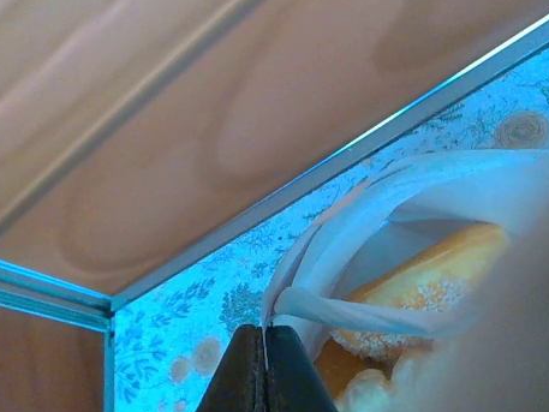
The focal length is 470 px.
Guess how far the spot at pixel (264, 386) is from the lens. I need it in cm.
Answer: About 7.2cm
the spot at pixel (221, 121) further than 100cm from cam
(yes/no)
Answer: No
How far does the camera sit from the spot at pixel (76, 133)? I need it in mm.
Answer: About 431mm
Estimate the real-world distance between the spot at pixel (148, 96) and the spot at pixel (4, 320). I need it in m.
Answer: About 0.350m
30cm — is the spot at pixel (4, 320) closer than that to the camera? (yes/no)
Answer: No
